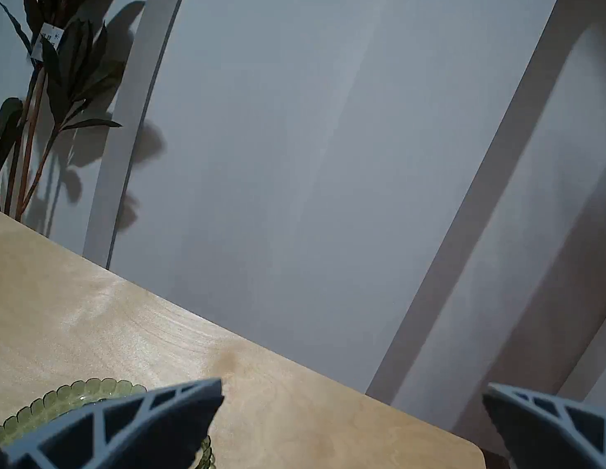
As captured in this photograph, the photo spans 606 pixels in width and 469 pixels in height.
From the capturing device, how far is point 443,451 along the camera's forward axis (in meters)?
0.440

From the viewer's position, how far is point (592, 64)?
53.06 inches

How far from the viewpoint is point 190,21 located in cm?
162.1

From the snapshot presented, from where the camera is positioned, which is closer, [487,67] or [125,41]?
[487,67]

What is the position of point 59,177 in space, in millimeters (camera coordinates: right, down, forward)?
(-998, -242, 1655)

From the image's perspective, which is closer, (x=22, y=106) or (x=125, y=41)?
(x=125, y=41)

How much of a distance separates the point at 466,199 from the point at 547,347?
0.754 m

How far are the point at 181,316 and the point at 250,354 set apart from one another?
0.108 metres

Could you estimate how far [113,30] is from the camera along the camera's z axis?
4.852ft

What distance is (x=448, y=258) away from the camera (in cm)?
158.4

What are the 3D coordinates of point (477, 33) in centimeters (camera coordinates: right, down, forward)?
(55.5, -66.9, 124.4)

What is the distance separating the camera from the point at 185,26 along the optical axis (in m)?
1.628

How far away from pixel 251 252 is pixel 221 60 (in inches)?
30.67

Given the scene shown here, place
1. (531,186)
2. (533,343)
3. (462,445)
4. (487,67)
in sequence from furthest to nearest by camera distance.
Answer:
1. (533,343)
2. (531,186)
3. (487,67)
4. (462,445)

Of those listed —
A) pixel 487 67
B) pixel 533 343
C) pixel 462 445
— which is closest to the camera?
pixel 462 445

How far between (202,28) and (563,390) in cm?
214.2

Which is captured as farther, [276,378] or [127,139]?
[127,139]

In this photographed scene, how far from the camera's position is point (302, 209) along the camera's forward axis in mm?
1657

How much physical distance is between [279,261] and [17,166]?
1128 mm

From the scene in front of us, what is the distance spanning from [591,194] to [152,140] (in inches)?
71.29

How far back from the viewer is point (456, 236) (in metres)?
1.562

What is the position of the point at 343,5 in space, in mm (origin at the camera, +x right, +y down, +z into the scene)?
(141, -862, 1486)

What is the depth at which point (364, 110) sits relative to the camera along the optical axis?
4.526 ft
